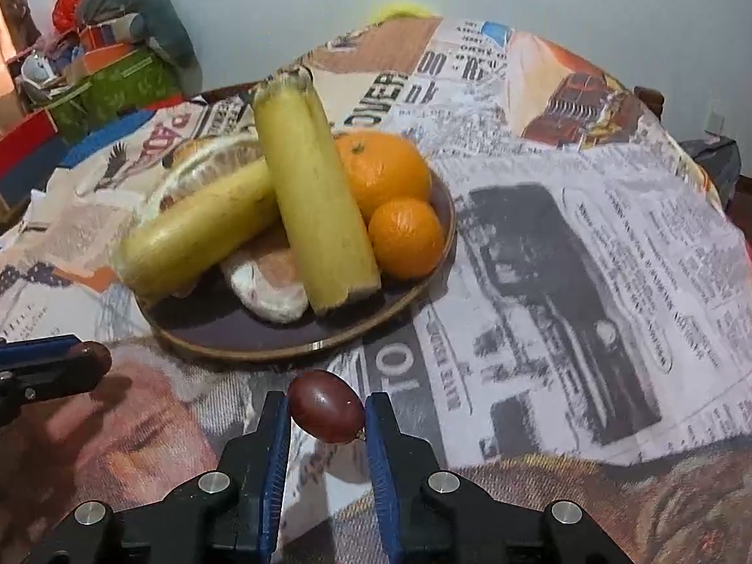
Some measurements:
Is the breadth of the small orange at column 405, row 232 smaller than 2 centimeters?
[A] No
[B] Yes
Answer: A
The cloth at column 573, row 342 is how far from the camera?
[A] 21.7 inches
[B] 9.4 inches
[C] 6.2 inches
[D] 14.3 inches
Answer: C
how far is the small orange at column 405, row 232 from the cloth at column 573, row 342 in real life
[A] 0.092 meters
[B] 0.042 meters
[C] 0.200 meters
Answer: A
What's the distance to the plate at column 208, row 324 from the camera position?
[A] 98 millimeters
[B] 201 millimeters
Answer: B
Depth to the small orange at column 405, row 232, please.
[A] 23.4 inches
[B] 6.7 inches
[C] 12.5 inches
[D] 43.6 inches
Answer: B
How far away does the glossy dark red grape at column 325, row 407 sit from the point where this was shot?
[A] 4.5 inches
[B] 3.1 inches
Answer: A
